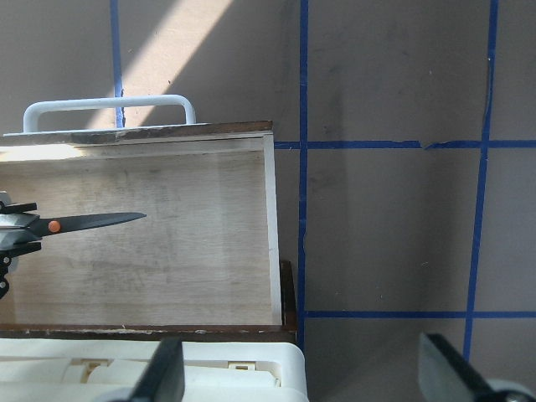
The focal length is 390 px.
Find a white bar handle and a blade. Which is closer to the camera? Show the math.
White bar handle: pixel (39, 108), depth ≈ 37.2 cm
Blade: pixel (48, 226), depth ≈ 33.2 cm
Depths: 33.2 < 37.2
Closer: blade
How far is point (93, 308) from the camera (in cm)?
42.0
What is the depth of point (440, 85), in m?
0.50
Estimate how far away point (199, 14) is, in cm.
49.2
